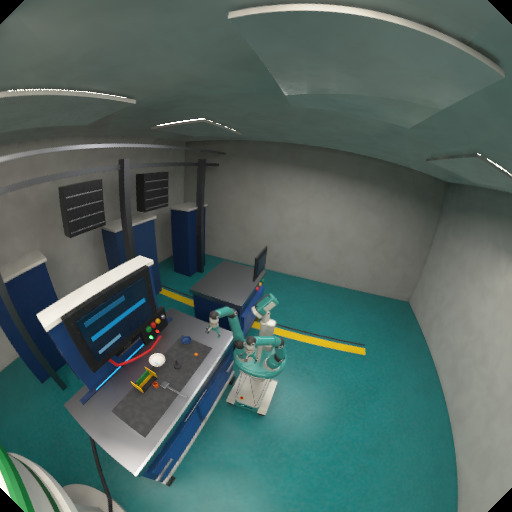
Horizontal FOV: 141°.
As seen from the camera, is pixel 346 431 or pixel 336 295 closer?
pixel 346 431

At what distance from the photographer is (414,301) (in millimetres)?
4156

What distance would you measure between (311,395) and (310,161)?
14.572 feet

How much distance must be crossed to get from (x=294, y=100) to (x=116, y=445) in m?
2.930

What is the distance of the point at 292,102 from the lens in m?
1.354

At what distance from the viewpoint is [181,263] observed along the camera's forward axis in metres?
4.742

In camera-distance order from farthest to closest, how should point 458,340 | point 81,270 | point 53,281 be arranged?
point 81,270
point 53,281
point 458,340

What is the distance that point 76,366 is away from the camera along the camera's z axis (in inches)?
39.26

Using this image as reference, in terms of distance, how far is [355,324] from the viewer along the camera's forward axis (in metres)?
3.692

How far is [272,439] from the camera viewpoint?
171.1 centimetres

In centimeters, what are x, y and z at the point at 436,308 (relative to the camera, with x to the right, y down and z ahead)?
(376.2, 109.4, 308.7)

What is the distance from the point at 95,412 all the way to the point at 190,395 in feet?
2.821

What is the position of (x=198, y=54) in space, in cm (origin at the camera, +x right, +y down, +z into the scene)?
(-31.5, -110.3, 72.5)

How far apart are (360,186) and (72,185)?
5.118 meters

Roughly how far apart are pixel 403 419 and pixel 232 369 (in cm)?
257.7

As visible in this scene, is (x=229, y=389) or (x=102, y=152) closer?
(x=229, y=389)

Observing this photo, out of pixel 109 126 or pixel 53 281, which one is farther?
pixel 53 281

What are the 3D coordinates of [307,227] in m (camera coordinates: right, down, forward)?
(1.219, -0.675, 4.793)

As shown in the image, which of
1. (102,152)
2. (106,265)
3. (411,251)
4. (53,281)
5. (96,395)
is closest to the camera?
(96,395)

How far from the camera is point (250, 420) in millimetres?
1936

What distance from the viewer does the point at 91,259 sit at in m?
3.186

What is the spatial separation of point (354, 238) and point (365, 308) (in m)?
1.645

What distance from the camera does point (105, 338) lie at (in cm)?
118.5
